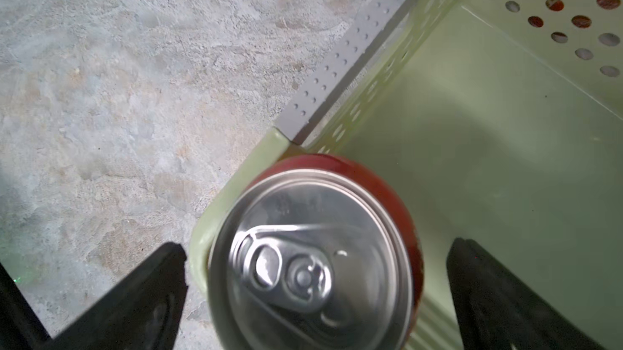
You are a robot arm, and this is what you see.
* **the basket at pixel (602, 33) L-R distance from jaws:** Right: 14.5 cm.
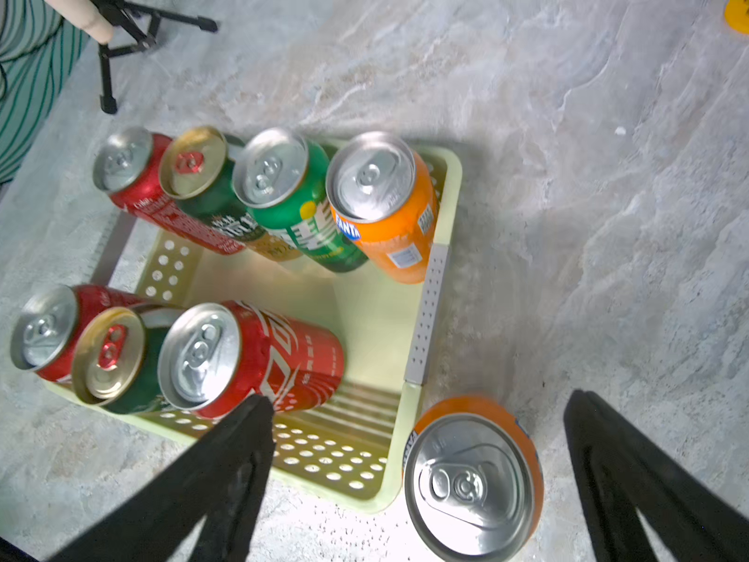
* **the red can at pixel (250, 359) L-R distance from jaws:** Left: 9.6 cm.
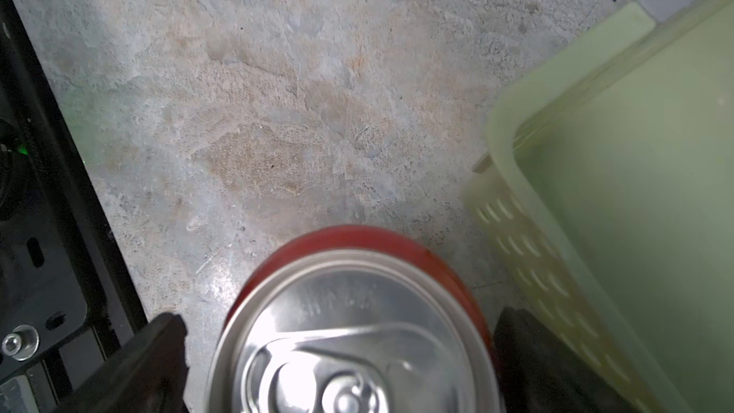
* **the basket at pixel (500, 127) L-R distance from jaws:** Right: 5.1 cm.
